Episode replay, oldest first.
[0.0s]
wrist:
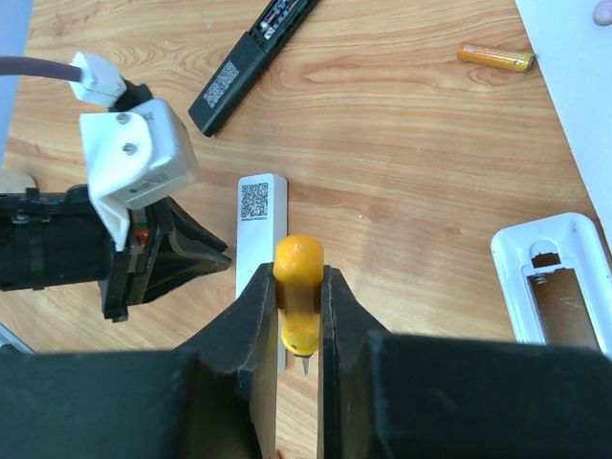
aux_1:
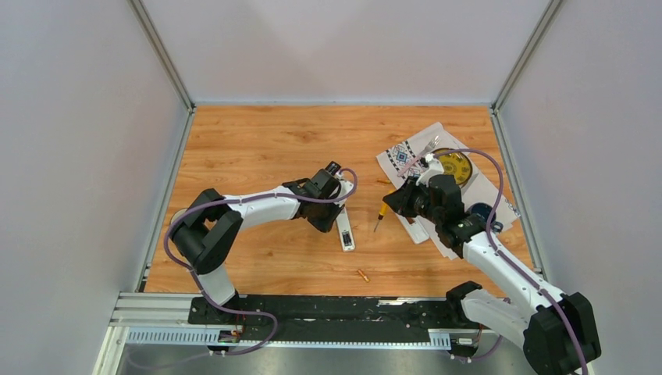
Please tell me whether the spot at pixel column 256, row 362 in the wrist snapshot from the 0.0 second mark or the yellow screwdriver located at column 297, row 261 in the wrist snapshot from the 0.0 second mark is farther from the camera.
The yellow screwdriver located at column 297, row 261 in the wrist snapshot from the 0.0 second mark is the farther one.
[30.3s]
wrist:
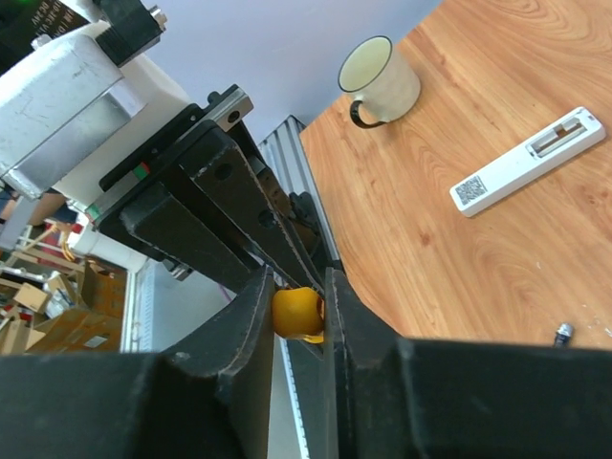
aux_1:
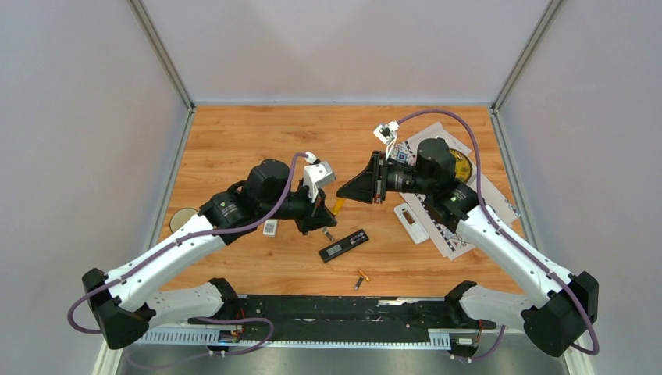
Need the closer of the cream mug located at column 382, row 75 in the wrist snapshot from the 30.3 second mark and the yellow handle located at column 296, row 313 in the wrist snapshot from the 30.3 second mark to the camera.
The yellow handle, by the look of it.
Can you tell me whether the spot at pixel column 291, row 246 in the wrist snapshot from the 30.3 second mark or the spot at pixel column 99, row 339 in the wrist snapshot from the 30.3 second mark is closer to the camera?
Should be the spot at pixel column 291, row 246 in the wrist snapshot from the 30.3 second mark.
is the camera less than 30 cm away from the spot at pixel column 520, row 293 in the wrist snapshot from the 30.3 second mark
Nope
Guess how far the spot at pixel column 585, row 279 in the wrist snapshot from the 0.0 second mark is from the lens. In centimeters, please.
About 19.8 cm.
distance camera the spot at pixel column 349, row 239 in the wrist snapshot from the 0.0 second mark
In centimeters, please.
29.1 cm or so.
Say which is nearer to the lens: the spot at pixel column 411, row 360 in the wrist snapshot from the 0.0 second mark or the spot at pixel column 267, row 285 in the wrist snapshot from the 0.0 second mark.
The spot at pixel column 411, row 360 in the wrist snapshot from the 0.0 second mark is closer.
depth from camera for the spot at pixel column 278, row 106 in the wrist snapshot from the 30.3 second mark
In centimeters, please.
That's 78.1 cm.
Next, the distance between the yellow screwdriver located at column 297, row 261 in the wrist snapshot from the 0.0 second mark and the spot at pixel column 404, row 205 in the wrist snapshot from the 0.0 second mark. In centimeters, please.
The distance is about 16.3 cm.
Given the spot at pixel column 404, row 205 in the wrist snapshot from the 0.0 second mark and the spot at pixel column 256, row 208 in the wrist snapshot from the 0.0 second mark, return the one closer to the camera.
Looks like the spot at pixel column 404, row 205 in the wrist snapshot from the 0.0 second mark.
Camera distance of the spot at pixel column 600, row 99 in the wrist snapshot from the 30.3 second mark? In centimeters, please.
41.3 cm, roughly.
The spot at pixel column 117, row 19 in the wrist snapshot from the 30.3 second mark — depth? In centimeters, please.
It's roughly 10.5 cm from the lens.
